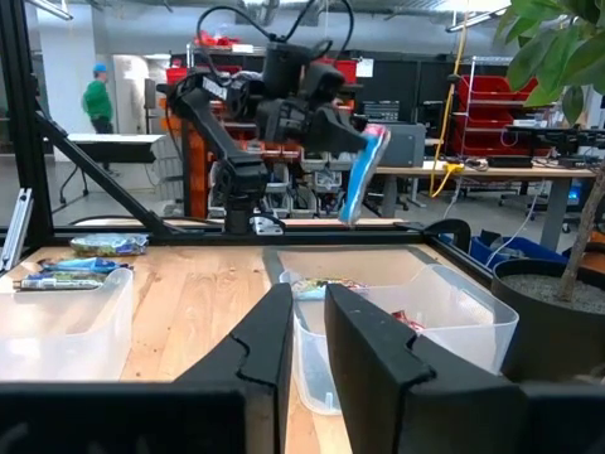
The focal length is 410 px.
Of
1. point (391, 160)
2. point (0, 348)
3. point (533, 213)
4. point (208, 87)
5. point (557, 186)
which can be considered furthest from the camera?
point (533, 213)

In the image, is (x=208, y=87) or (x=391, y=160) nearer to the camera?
(x=208, y=87)

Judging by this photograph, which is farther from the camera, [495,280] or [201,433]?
[495,280]

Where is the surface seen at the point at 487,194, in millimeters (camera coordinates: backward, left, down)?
(-4259, -1839, -321)

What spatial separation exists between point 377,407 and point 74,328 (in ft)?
1.57

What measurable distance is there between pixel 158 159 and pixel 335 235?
2279 millimetres

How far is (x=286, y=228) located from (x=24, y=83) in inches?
20.22

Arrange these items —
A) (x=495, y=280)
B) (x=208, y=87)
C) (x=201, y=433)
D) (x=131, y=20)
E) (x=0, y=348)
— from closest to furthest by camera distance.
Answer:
(x=201, y=433), (x=0, y=348), (x=495, y=280), (x=208, y=87), (x=131, y=20)

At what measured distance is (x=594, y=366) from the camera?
14.47 inches

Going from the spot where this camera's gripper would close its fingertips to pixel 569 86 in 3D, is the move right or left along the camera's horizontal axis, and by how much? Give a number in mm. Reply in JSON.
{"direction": "right", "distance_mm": 192}

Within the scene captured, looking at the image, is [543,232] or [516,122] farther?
[516,122]

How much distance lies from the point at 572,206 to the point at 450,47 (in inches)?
99.88

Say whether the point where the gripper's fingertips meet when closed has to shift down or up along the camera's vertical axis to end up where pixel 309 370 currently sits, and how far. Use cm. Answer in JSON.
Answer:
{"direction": "down", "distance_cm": 10.2}

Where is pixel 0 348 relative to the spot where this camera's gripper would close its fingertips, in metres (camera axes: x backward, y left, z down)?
(-0.177, 0.229, 0.072)

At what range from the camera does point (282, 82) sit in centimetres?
59.7

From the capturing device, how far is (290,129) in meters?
0.54

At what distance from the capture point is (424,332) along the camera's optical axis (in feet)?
1.13

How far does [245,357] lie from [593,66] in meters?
0.32

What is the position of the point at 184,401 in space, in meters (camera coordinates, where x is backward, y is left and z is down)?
(-0.034, 0.010, 0.015)

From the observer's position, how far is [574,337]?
35.4 centimetres

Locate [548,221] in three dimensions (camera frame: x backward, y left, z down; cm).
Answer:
(-298.2, -170.7, -3.8)

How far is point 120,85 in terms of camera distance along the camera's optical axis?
15.474 feet

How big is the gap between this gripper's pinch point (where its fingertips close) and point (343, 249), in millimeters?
655

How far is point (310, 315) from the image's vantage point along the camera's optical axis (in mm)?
497

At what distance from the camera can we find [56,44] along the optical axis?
4.50 metres

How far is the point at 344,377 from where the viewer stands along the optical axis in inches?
3.44

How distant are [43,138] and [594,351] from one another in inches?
31.74
